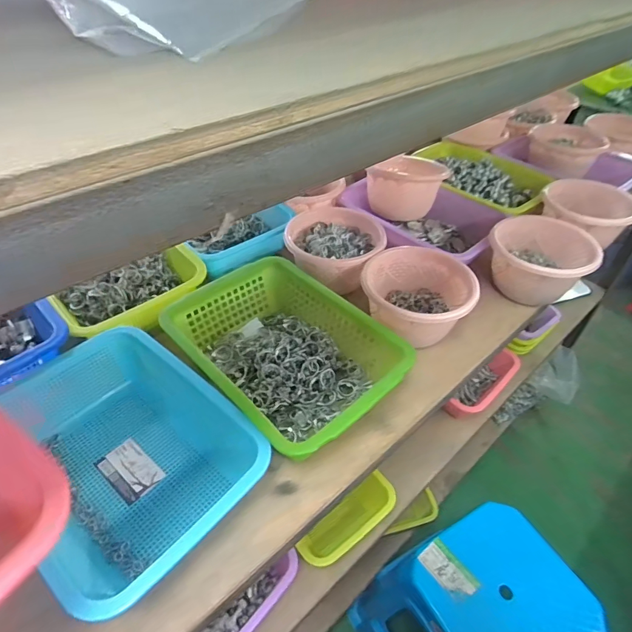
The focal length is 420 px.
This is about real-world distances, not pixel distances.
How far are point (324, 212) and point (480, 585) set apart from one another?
0.761 meters

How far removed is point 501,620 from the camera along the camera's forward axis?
2.509 feet

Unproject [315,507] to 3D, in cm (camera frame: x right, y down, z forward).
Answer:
(-0.1, 19.8, 42.9)

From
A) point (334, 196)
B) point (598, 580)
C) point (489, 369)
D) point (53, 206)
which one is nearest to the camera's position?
point (53, 206)

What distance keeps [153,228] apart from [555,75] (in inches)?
10.83

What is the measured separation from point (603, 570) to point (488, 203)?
1.392m

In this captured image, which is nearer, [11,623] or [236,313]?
[11,623]

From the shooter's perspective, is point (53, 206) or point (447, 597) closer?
point (53, 206)

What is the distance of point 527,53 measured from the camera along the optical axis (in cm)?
23.4

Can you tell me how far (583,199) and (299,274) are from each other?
52.8 centimetres

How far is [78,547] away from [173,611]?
102 millimetres

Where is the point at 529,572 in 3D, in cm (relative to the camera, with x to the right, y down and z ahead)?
(42.2, 50.7, 81.5)

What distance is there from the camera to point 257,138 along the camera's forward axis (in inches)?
5.78

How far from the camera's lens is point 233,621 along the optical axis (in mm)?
592

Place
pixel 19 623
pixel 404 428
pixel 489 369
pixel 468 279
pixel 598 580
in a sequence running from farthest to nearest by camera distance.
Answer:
pixel 598 580
pixel 489 369
pixel 468 279
pixel 404 428
pixel 19 623

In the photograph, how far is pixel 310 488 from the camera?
43.7cm

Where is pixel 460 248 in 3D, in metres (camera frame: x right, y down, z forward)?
(0.248, -0.117, 0.722)

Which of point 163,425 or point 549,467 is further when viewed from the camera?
point 549,467

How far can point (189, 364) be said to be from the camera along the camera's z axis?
1.495 ft

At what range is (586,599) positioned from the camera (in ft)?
2.554

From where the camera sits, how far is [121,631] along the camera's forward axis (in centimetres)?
33.7

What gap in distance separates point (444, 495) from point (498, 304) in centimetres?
76.6

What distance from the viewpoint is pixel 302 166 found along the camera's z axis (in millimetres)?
167
